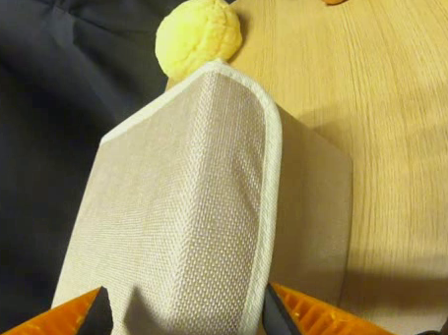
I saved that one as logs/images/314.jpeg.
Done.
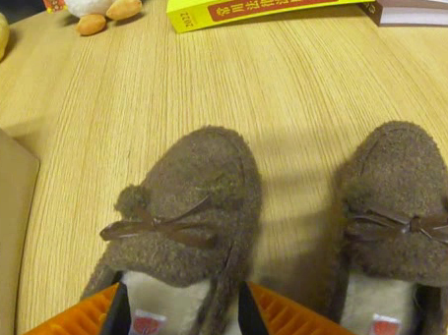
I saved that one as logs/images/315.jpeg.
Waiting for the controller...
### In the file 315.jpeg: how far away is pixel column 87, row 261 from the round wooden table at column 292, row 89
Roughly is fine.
261 millimeters.

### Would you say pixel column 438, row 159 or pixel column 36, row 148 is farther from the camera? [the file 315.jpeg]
Pixel column 36, row 148.

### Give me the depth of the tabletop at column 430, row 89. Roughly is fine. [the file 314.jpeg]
258 millimeters.

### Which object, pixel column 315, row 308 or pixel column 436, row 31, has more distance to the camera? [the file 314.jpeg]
Pixel column 436, row 31.

